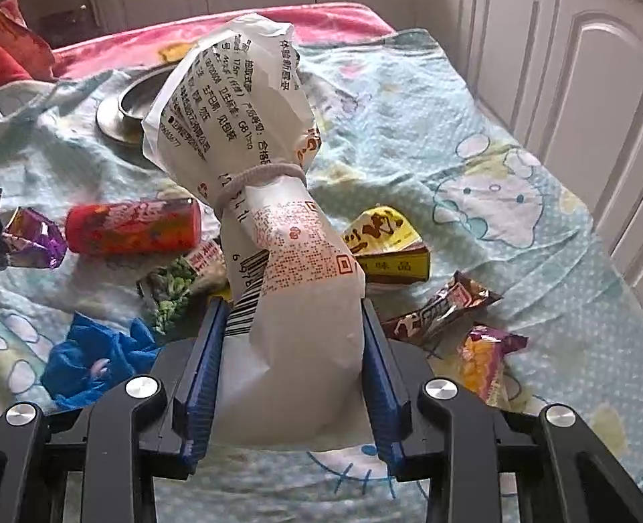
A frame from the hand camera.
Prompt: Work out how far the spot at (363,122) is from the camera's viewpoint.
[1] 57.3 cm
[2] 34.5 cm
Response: [2] 34.5 cm

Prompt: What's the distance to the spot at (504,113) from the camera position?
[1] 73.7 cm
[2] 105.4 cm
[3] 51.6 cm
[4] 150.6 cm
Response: [2] 105.4 cm

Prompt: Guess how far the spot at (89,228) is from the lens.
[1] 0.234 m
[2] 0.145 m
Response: [1] 0.234 m

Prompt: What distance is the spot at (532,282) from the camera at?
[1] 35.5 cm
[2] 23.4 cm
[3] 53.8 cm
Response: [2] 23.4 cm

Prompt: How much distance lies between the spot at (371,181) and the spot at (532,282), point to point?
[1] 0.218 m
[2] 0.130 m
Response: [2] 0.130 m

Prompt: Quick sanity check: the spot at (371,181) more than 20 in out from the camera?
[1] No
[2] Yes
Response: [1] No

